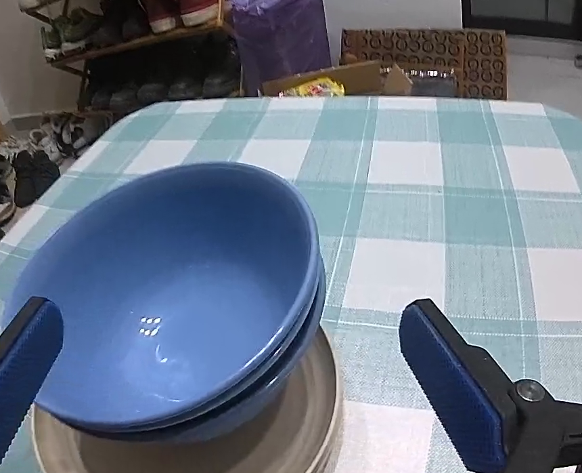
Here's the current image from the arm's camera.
How far does pixel 193,237 sit from pixel 199,400, in inches? -> 5.7 in
Roughly how far is pixel 398,436 from pixel 166,110 in the actual scene, in inches? -> 21.6 in
How far off is pixel 394,328 from whoever took this picture, in inches? -> 11.1 in
Looking at this photo, what's the depth of pixel 398,436, in inches? -> 8.9 in
How far is pixel 398,36 from me, looking through this camera, in inches? -> 40.8 in
depth from camera for pixel 199,400
Measure in inches. -> 5.1 in
please estimate depth for pixel 166,110
Measure in inches. -> 23.4 in
Tell me the distance from the camera to pixel 193,237. Measure in inches. -> 10.2 in
